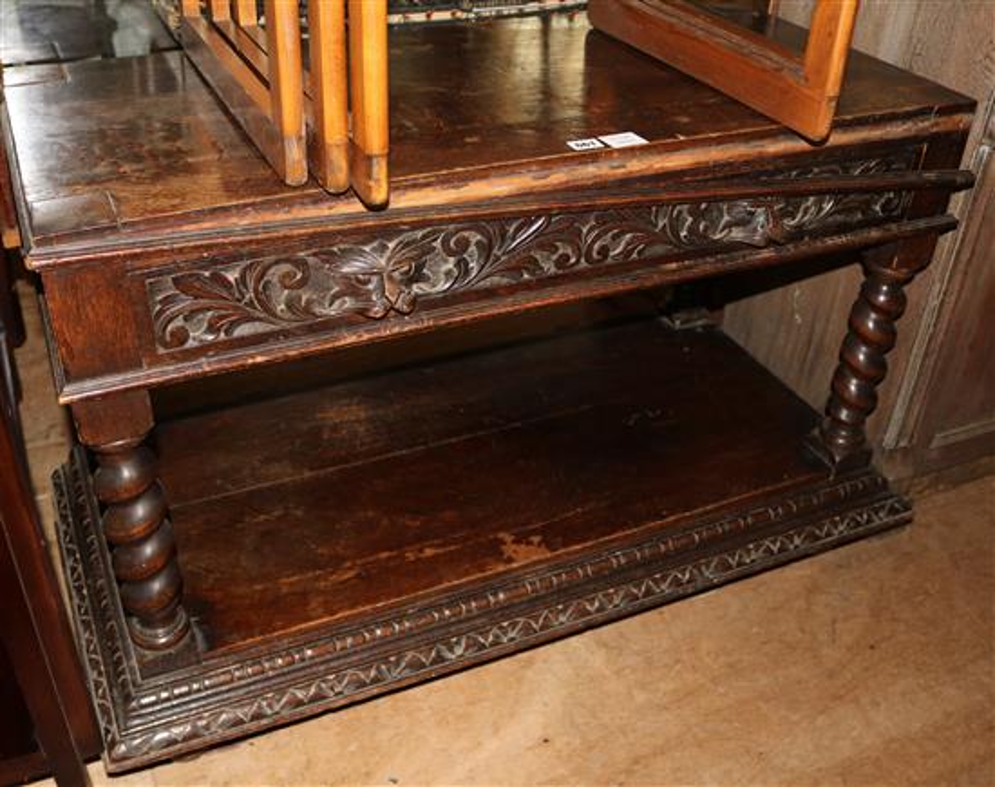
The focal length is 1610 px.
For my lab report, what is the width of the turned wooden leg at (136, 520)? Answer in m. Just the number.
Answer: 0.08
What's your best estimate of how long the carved base molding is? Answer in m. Just the number.
Answer: 1.22
Depth to the carved base molding, please. Answer in m. Just the number.
Answer: 2.34
how far away is the turned wooden leg at (136, 520) from the camera in this shot
Answer in m. Just the number.
Answer: 2.10
